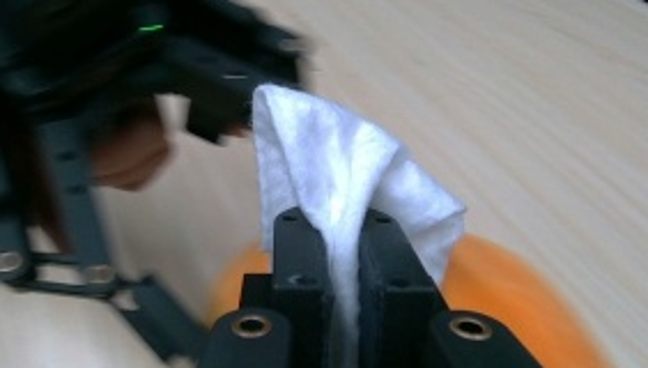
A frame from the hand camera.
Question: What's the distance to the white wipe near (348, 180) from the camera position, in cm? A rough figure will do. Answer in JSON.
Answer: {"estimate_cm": 11}

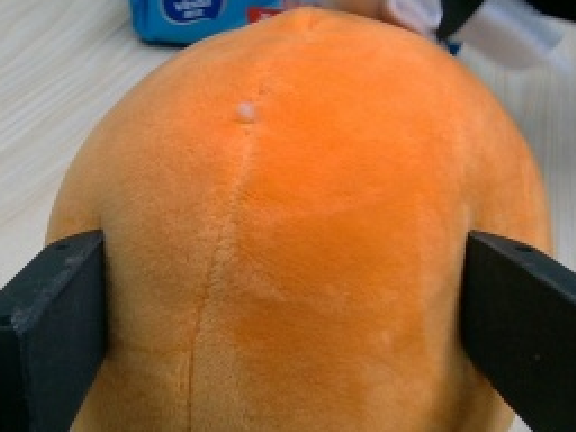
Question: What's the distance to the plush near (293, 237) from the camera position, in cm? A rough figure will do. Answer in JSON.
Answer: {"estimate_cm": 7}

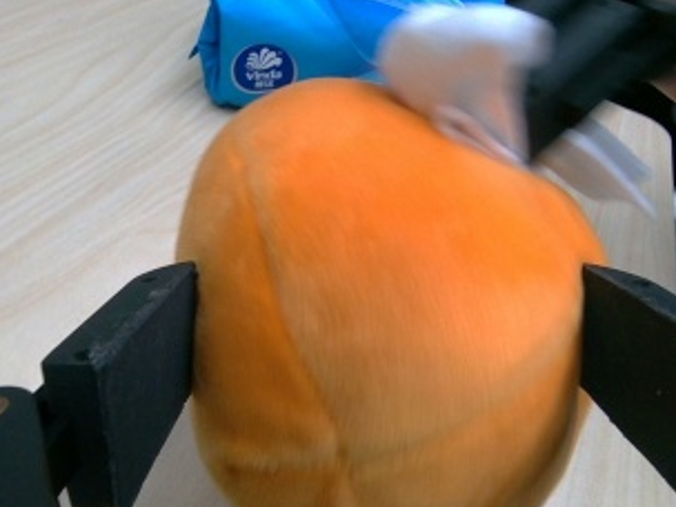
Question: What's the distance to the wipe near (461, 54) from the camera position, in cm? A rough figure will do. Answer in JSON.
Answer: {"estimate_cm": 9}

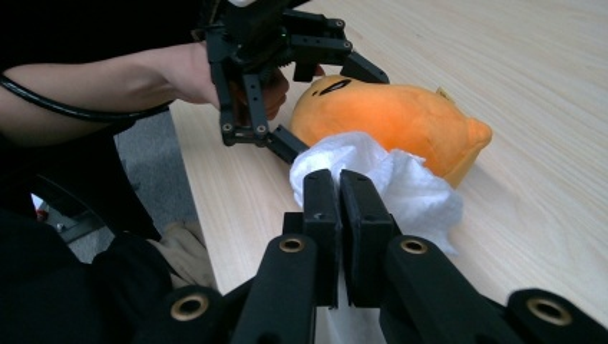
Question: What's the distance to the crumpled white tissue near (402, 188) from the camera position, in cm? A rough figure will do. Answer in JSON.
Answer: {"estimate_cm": 12}

